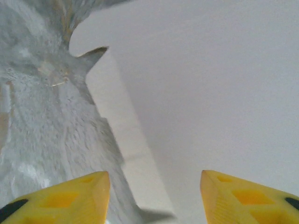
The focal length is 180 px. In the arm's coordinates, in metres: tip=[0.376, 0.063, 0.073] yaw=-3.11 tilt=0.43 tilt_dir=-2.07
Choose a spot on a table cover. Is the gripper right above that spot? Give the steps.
Table cover: at (37, 121)
Spot straight below the gripper: (138, 150)
Error right in the image ≈ -0.073 m
Error up in the image ≈ 0.025 m
Image right, in the arm's axes = (cos(yaw), sin(yaw)) = (cos(-3.11), sin(-3.11)) = (-1.000, -0.032)
Image up, in the arm's axes = (-sin(yaw), cos(yaw)) = (0.032, -1.000)
Move = error right · image right + error up · image up = -0.073 · (-1.000, -0.032) + 0.025 · (0.032, -1.000) = (0.074, -0.023) m
Target = tip + move = (0.376, 0.063) + (0.074, -0.023) = (0.450, 0.040) m
Length of the move = √(0.074² + (-0.023)²) = 0.077 m
Lined up (within 0.02 m)? 0.077 ≥ 0.02, so no
